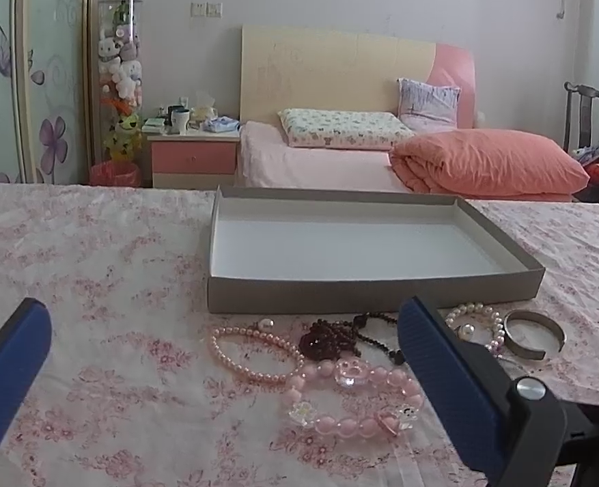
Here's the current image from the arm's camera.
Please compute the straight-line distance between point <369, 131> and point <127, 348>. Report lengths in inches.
About 73.6 inches.
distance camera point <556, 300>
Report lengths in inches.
Around 14.7 inches.
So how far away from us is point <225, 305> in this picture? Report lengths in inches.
Close to 12.7 inches.
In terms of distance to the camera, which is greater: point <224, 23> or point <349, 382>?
Point <224, 23> is further.
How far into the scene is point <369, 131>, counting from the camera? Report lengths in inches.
I'd say 77.8 inches.
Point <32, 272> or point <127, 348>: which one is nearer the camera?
Point <127, 348> is in front.
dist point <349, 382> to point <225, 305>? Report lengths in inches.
That's roughly 4.5 inches.
